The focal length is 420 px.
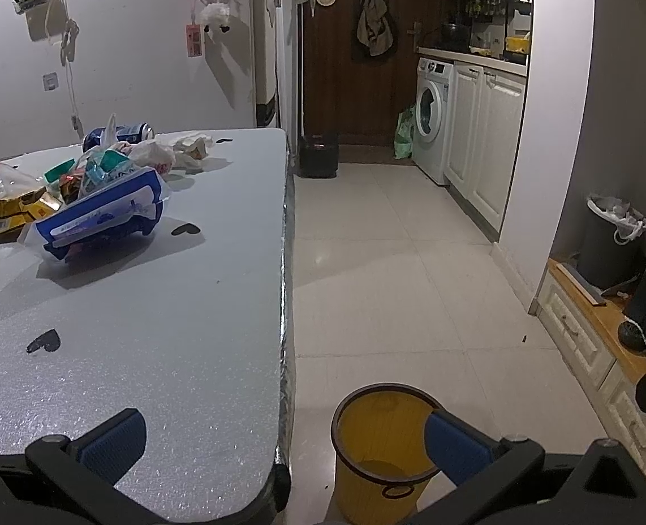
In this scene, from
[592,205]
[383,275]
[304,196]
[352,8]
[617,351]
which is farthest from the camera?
[352,8]

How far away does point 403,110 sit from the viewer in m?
3.244

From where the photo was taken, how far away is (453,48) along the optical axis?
2621mm

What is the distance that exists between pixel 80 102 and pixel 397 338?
132.5 cm

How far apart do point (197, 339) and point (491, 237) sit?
2073mm

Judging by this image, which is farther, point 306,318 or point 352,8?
point 352,8

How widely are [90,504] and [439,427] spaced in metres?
0.108

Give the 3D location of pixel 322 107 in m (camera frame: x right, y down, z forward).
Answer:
(0.015, -1.237, 3.216)

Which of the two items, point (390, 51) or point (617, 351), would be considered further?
point (390, 51)

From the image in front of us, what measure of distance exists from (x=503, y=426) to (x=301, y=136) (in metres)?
2.412

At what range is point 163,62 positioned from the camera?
1116mm

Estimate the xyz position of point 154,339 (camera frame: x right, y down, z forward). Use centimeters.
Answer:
(-10.4, 4.7, 24.5)

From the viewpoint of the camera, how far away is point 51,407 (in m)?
0.189

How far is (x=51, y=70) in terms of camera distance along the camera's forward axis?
106.5 centimetres

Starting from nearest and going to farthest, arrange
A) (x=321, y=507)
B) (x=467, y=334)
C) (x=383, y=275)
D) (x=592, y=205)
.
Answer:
(x=321, y=507) < (x=592, y=205) < (x=467, y=334) < (x=383, y=275)

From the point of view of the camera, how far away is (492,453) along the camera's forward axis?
9.8 centimetres

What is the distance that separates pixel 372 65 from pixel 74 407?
11.034 ft

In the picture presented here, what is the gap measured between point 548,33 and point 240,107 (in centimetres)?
120.9

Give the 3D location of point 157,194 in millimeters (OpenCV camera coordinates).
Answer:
(-147, -64, 360)

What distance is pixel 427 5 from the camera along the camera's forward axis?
2.853 meters

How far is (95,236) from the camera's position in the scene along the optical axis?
1.080 ft

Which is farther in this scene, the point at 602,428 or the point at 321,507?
the point at 602,428

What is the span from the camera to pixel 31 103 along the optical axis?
3.628 ft
